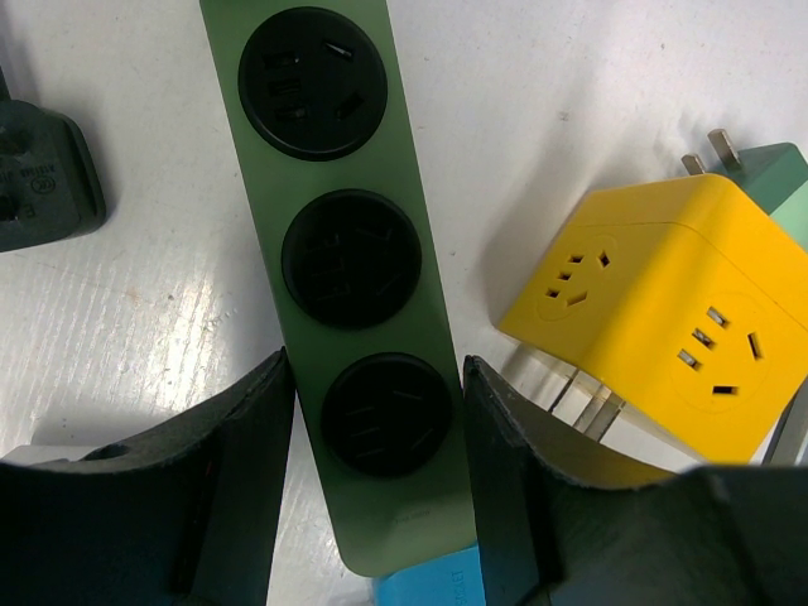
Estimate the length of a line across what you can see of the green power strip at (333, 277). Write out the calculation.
Actual size ≈ 4.4 cm
Endpoints: (274, 292), (434, 254)
Size in the image = √((434 − 274)² + (292 − 254)²) = 164 px
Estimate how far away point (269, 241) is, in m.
0.127
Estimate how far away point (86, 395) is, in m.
0.148
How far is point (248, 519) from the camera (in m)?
0.100
